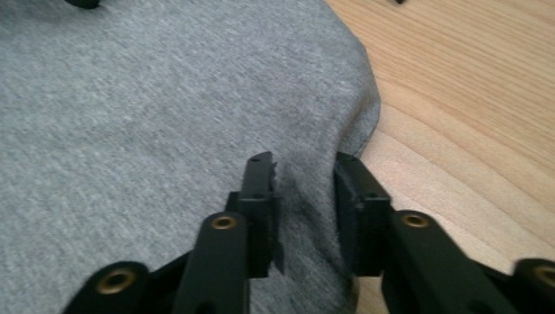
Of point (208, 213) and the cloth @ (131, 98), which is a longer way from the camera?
The cloth @ (131, 98).

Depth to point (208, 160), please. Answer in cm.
Roughly 10.0 cm.

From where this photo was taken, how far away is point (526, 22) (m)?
Roughly 0.140 m.

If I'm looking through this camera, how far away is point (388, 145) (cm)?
Roughly 11.9 cm.

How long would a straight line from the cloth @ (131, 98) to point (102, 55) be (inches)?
Roughly 1.5 in.

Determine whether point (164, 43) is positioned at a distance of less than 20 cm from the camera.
Yep.

